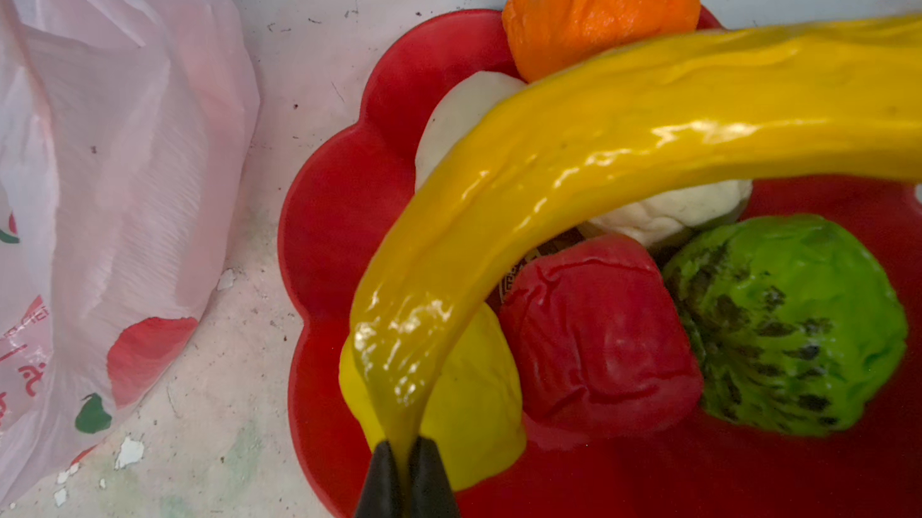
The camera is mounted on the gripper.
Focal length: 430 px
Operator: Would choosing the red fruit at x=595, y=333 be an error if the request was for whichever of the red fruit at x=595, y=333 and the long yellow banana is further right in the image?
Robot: Yes
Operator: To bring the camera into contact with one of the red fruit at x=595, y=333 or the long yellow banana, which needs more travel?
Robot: The red fruit
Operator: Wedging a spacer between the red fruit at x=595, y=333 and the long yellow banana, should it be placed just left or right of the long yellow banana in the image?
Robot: Left
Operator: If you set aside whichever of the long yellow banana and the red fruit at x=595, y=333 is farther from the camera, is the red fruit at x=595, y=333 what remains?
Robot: No
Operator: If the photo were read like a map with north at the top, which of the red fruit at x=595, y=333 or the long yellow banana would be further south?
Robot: The red fruit
